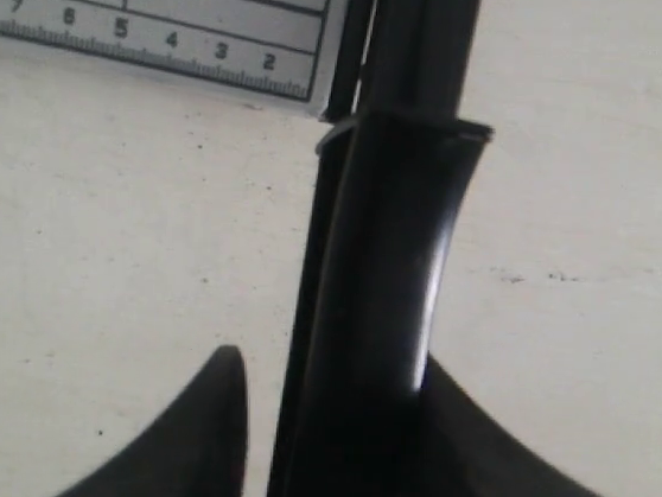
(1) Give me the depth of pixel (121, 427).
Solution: 17.4 cm.
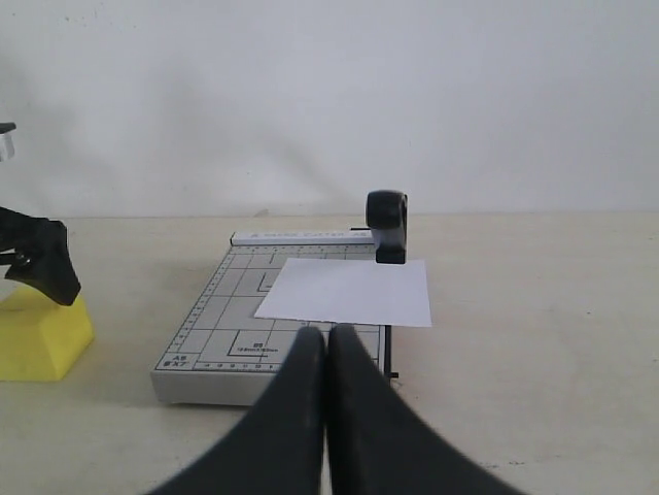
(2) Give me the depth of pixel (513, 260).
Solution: 56.1 cm.
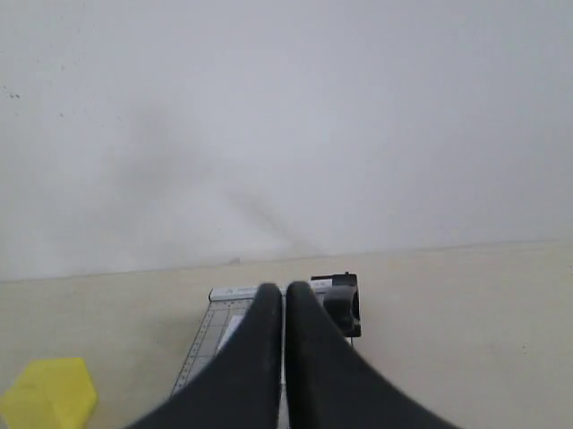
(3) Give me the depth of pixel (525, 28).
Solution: 55.3 cm.
